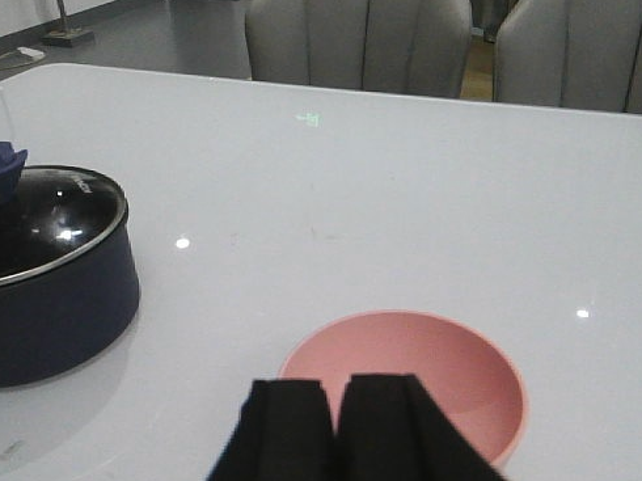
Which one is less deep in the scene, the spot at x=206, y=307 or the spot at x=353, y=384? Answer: The spot at x=353, y=384.
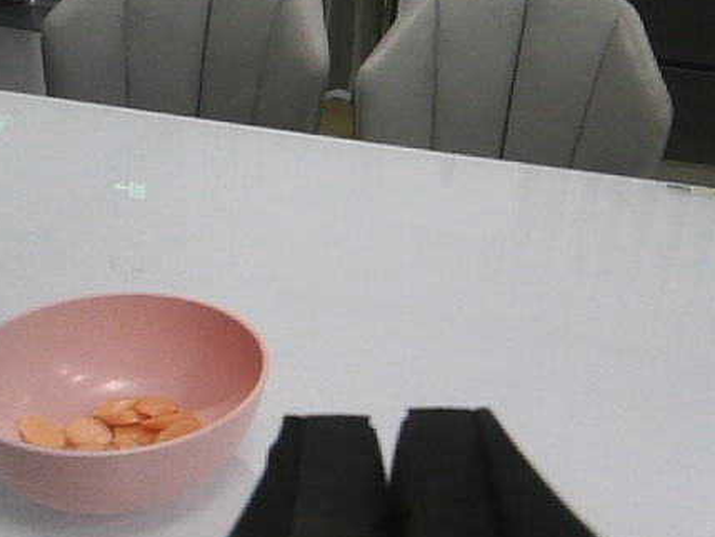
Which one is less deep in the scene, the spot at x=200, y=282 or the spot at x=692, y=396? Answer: The spot at x=692, y=396.
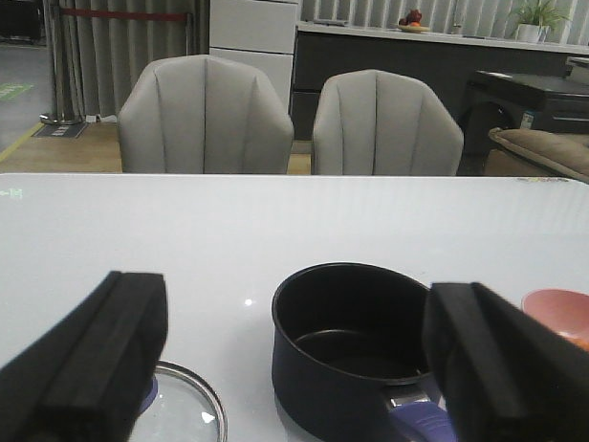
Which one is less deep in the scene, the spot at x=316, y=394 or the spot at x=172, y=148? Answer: The spot at x=316, y=394.
